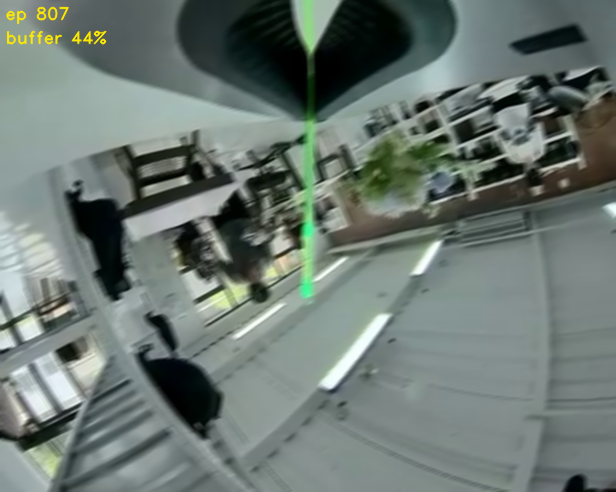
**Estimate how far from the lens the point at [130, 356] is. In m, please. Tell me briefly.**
I'd say 0.40 m.

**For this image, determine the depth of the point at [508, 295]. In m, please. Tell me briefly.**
Roughly 2.48 m from the viewpoint.

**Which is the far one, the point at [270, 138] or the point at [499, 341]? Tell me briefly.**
Probably the point at [270, 138].

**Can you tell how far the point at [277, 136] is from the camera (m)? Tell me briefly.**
Close to 2.89 m.

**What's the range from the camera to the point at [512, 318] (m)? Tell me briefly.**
I'd say 2.13 m.

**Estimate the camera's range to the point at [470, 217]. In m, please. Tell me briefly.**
About 4.35 m from the camera.

